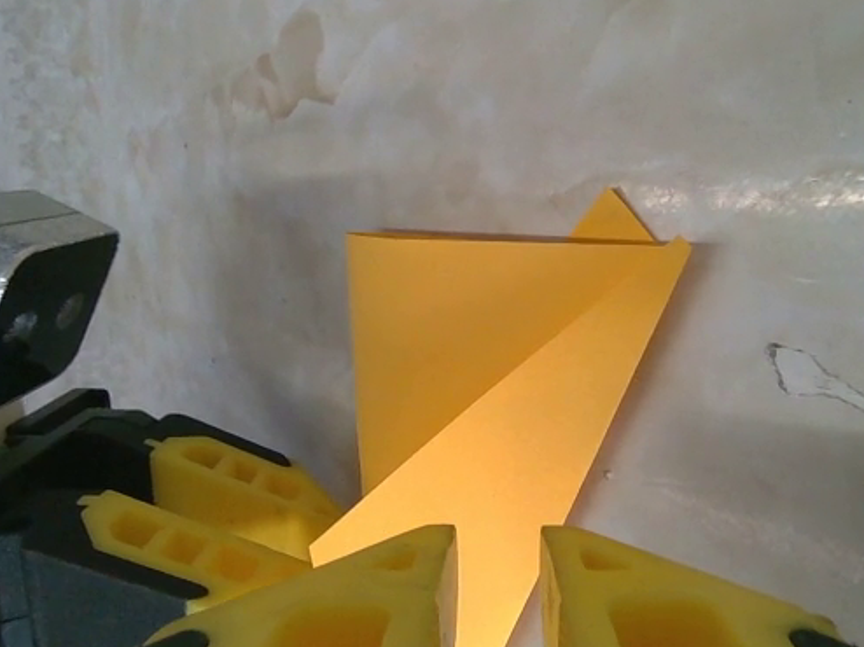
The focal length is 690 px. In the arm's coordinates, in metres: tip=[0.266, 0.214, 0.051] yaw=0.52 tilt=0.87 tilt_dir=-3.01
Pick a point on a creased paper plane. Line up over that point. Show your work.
Creased paper plane: pixel (501, 348)
Spot straight below the gripper: (671, 474)
Offset right in the picture ≈ -0.036 m
Offset up in the picture ≈ 0.018 m
Picture right, in the arm's axes = (cos(yaw), sin(yaw)) = (cos(0.52), sin(0.52)) = (0.868, 0.497)
Picture up, in the arm's axes = (-sin(yaw), cos(yaw)) = (-0.497, 0.868)
Move = offset right × picture right + offset up × picture up = -0.036 × (0.868, 0.497) + 0.018 × (-0.497, 0.868) = (-0.040, -0.002) m
New position = tip + move = (0.266, 0.214) + (-0.040, -0.002) = (0.226, 0.212) m
Length of the move = √((-0.040)² + (-0.002)²) = 0.040 m
Already lined up (within 0.02 m)? 0.040 ≥ 0.02, so no
